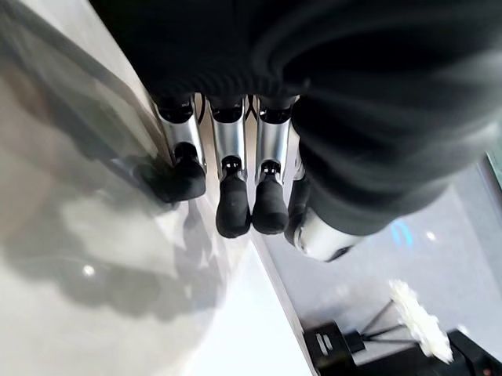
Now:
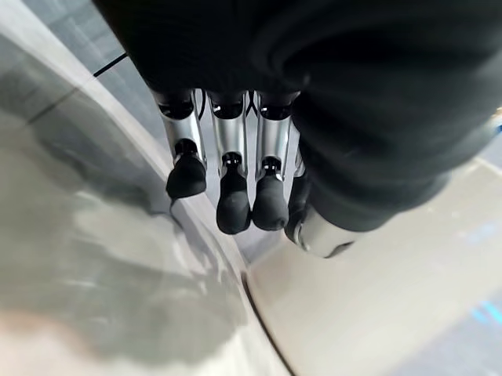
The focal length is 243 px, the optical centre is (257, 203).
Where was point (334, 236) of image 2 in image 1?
on the gripper
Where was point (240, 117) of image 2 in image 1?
on the gripper
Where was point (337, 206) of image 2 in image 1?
on the gripper
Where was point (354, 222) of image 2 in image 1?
on the gripper
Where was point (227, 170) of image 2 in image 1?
on the gripper
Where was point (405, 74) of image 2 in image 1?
on the gripper
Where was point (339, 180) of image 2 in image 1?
on the gripper
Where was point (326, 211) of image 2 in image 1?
on the gripper
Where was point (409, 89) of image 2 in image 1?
on the gripper
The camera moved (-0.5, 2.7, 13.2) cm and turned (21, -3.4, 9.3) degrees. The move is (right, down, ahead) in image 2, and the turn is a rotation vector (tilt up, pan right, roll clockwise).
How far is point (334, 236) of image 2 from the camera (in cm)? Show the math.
In image 1: it moves with the camera, so can't triangulate
Depth by eye: about 8.4 cm
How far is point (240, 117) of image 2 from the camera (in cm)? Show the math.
In image 1: it moves with the camera, so can't triangulate
Depth by eye: about 11.3 cm
